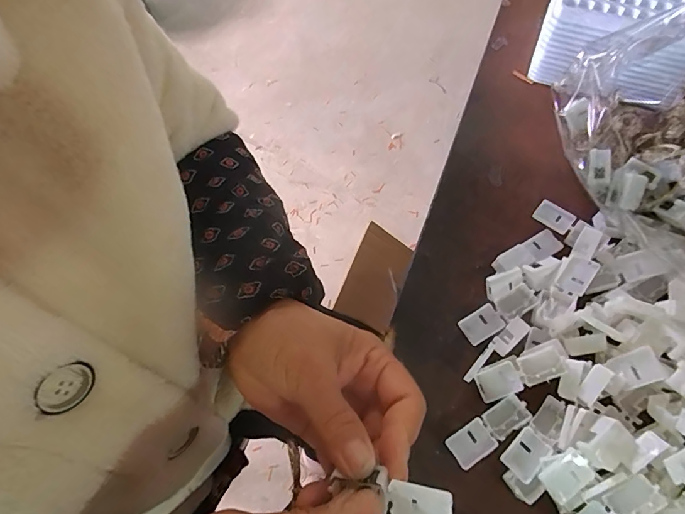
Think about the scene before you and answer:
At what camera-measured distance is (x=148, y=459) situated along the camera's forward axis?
235mm

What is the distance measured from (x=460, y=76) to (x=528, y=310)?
4.147 ft

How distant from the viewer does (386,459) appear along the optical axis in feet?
0.644

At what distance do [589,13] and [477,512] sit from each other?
0.388m

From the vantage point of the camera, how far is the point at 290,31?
1594mm

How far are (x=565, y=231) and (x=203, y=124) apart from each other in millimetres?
290

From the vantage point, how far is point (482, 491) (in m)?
0.259

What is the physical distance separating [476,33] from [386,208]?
0.733 m

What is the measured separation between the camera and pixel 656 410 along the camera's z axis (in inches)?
9.59

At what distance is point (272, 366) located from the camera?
22.0 cm

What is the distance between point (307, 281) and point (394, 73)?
140.8 cm

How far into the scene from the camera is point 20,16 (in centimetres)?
16.3

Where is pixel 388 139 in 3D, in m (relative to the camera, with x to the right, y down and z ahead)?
(0.143, -0.363, 1.298)

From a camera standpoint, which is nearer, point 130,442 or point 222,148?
point 130,442

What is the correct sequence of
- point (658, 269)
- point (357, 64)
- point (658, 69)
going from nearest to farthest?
point (658, 269) → point (658, 69) → point (357, 64)

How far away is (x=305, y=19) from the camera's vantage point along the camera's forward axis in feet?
5.272

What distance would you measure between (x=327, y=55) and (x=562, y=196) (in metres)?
1.405

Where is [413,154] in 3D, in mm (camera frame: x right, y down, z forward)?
(215, -310, 1274)

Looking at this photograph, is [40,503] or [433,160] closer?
[40,503]

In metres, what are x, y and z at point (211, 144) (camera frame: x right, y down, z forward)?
(-0.102, -0.088, 0.327)

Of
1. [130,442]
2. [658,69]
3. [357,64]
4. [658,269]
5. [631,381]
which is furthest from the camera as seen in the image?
[357,64]

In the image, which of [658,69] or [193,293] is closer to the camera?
[193,293]

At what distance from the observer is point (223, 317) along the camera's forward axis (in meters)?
0.245
